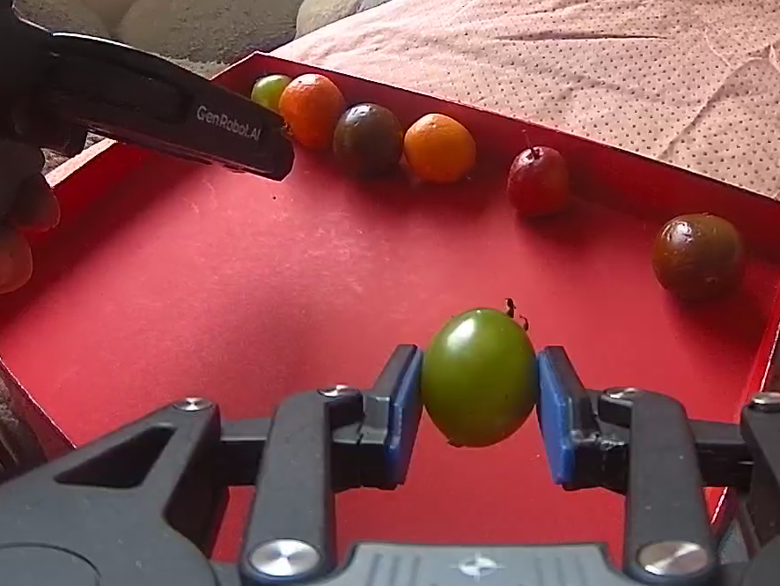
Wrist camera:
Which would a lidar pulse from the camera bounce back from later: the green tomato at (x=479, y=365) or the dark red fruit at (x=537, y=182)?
the dark red fruit

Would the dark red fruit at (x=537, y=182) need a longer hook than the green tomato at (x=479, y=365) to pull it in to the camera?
yes

